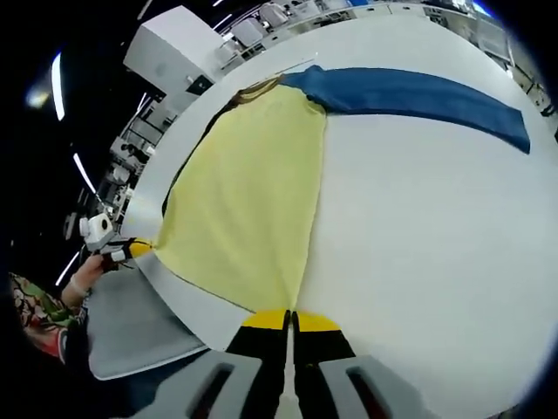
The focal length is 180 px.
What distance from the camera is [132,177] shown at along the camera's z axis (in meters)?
3.590

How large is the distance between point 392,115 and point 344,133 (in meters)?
0.058

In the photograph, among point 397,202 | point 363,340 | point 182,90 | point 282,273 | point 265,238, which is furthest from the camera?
point 182,90

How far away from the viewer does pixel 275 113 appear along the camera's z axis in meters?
0.234

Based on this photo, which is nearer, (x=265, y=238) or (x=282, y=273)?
(x=282, y=273)

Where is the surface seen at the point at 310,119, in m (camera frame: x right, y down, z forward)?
(0.027, -0.121, 0.189)

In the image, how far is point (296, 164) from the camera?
17.1 cm

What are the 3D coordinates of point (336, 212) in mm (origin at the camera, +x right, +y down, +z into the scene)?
(38, -8, 141)

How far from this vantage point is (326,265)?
129 mm

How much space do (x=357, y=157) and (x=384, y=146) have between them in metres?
0.029

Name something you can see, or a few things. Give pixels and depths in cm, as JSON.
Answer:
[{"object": "white table", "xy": [435, 262], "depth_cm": 8.8}, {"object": "yellow garment", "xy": [248, 201], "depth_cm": 18.4}]

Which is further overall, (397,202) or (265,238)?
(265,238)

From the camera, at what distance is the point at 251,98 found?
1.082ft

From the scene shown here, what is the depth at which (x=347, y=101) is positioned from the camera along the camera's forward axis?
180mm

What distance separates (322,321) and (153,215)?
21.03 inches

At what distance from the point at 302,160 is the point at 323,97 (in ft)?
0.360

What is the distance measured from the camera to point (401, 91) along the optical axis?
0.473 feet

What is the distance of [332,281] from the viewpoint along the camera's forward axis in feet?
0.402
